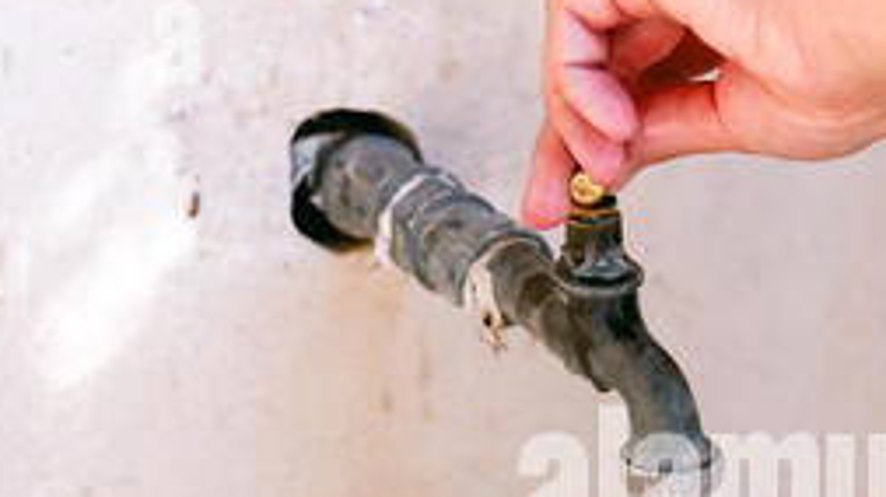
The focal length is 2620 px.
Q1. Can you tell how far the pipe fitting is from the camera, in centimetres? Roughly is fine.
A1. about 78 cm

